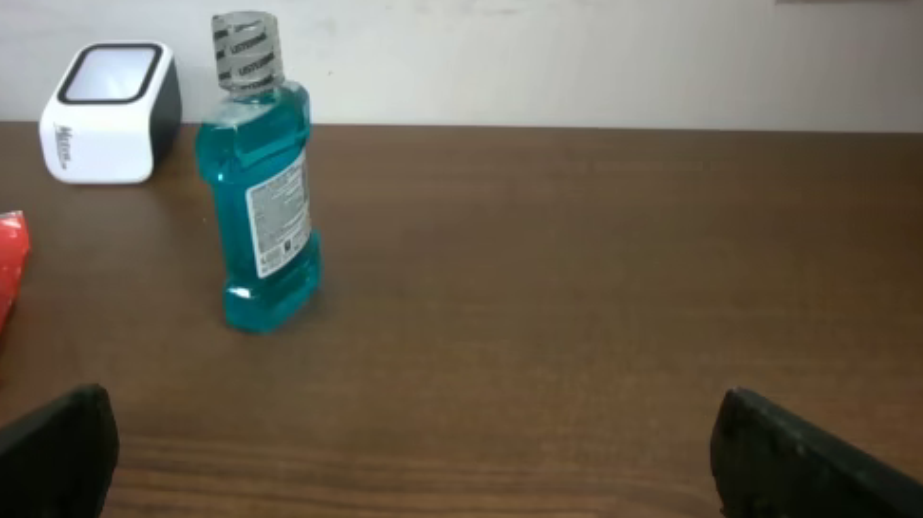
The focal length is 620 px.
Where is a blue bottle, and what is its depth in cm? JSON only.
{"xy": [253, 135], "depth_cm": 30.1}
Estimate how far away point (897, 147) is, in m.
0.593
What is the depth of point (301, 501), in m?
0.267
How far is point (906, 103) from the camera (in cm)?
60.6
